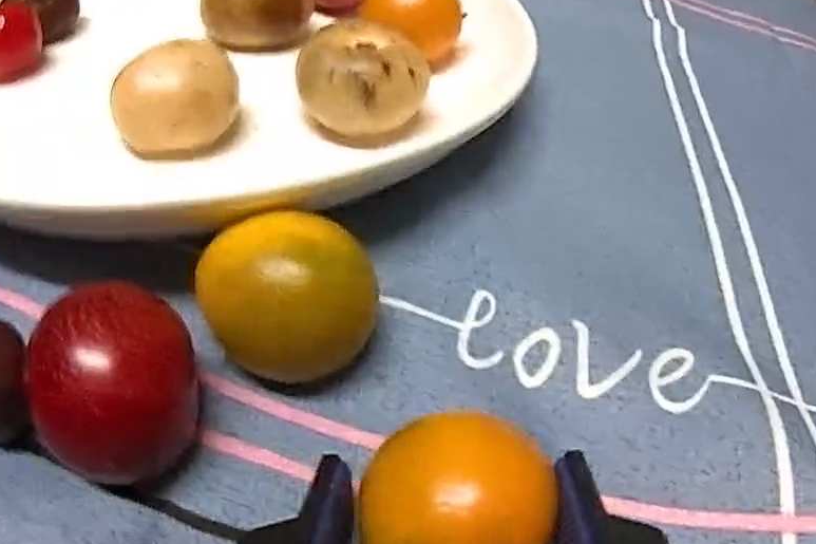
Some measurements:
Q: Toward the small orange fruit seen at 460,493: does the white plate seen at 32,154 go closer to the camera or farther from the camera?
A: closer
Q: Is the red fruit seen at 108,374 positioned nearer to the camera than the white plate seen at 32,154, or farther away from it? Answer with closer or farther.
A: closer
Q: Toward the small orange fruit seen at 460,493: must the yellow fruit seen at 290,298 shift left or right in the frame?
A: right
Q: To get to the red fruit seen at 108,374, does the small orange fruit seen at 460,493 need to travel up or down in the frame?
A: up
Q: Say right or left: which way should the white plate seen at 32,154 move to be centred horizontally in this photo?
A: right
Q: Seen from the wrist camera, is moving the red fruit seen at 108,374 toward the yellow fruit seen at 290,298 a move to the right or to the left?
A: right
Q: Is the yellow fruit seen at 290,298 under 8.9 centimeters wide?
A: yes
